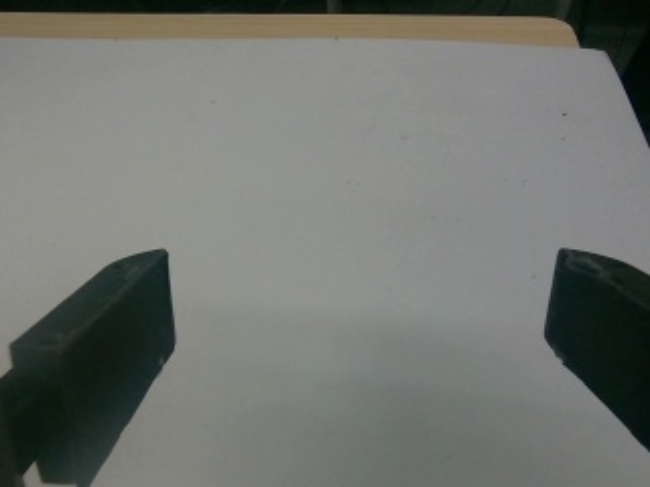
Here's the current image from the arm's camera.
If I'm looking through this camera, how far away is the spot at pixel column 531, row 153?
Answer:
roughly 26 centimeters
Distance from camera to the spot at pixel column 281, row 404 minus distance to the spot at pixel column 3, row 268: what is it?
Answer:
roughly -5 centimeters
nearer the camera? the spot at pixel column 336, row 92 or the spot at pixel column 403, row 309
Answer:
the spot at pixel column 403, row 309
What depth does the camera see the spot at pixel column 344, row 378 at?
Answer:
roughly 18 centimeters
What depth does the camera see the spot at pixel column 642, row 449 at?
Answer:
roughly 16 centimeters
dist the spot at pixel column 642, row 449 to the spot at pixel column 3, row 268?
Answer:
roughly 30 centimeters
